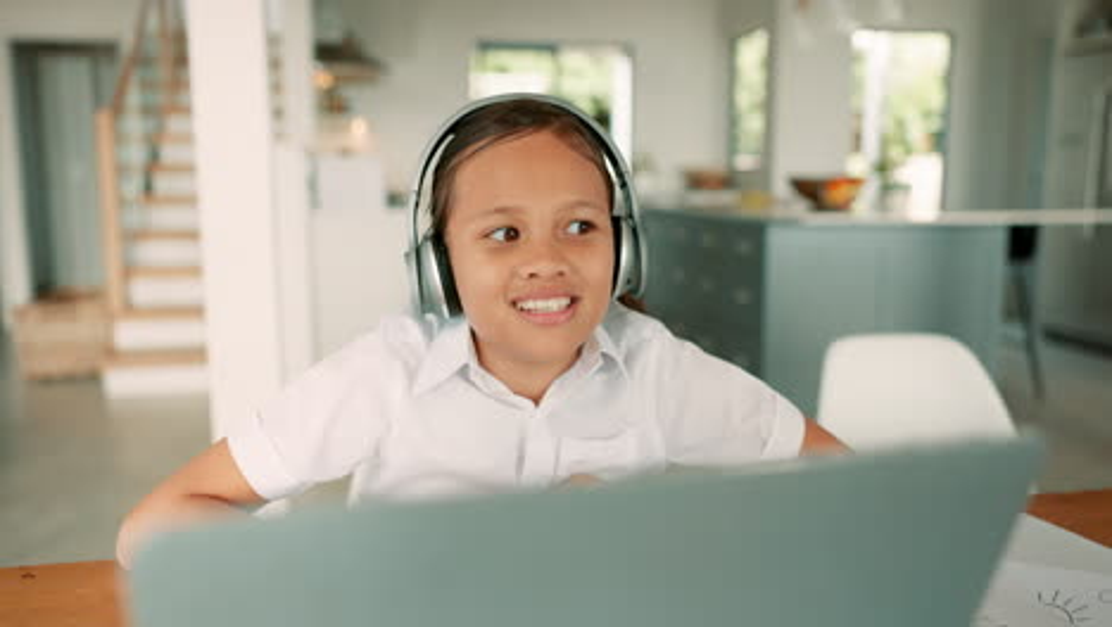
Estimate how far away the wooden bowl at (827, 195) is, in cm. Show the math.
Edges: (791, 185), (864, 183)
Actual size ≈ 31.8 cm
Size in pixels = sqrt((864 - 791)^2 + (185 - 183)^2) = 73 px
Focal length ≈ 880 px
Distance = focal length * actual size / size in pixels = 880 * 31.8 / 73 = 383.3 cm
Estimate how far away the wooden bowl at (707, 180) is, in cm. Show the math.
Edges: (684, 178), (731, 180)
Actual size ≈ 34.7 cm
Size in pixels = sqrt((731 - 684)^2 + (180 - 178)^2) = 47 px
Distance = focal length * actual size / size in pixels = 880 * 34.7 / 47 = 649.7 cm
